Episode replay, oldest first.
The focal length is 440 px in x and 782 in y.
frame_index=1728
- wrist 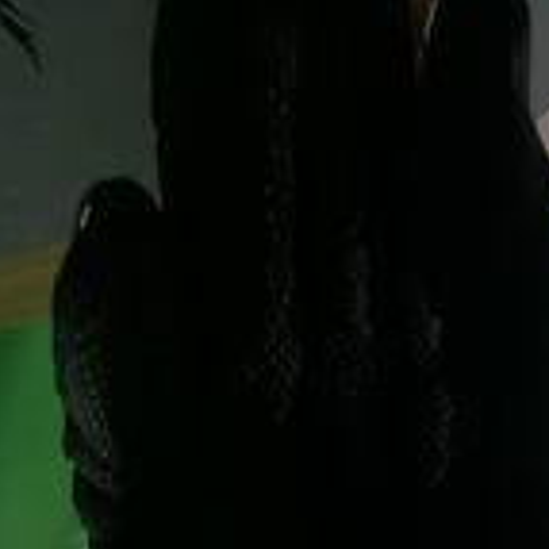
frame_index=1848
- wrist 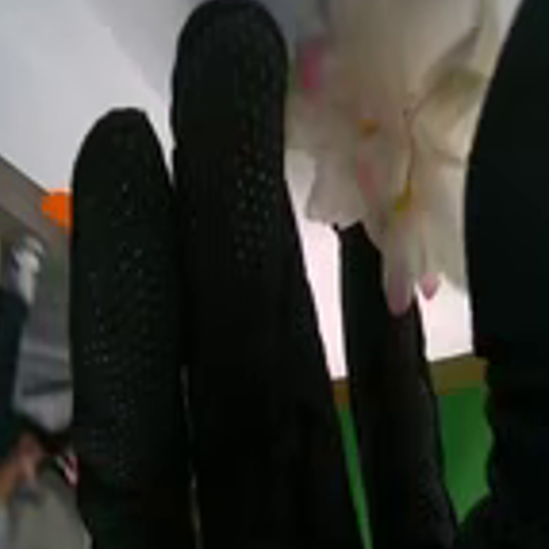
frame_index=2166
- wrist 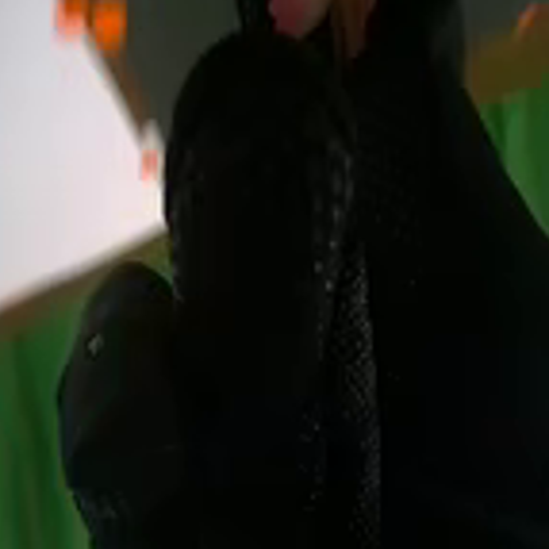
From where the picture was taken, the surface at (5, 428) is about 122.7 centimetres away.
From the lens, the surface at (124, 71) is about 20.6 centimetres away.
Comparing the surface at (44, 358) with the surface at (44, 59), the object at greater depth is the surface at (44, 358).
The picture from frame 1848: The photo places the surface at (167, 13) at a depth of 12.0 centimetres.
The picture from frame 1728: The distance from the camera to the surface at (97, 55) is 15.9 centimetres.
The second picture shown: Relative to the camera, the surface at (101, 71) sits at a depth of 13.4 centimetres.
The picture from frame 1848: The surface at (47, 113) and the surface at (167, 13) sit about 5.2 centimetres from each other.
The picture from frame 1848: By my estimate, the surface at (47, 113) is 14.6 centimetres from the camera.
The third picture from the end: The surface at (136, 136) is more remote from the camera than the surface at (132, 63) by 3.7 centimetres.
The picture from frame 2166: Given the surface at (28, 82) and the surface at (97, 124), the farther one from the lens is the surface at (97, 124).
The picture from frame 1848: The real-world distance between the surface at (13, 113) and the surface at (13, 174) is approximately 2.5 centimetres.
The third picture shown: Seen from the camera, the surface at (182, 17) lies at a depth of 19.4 centimetres.
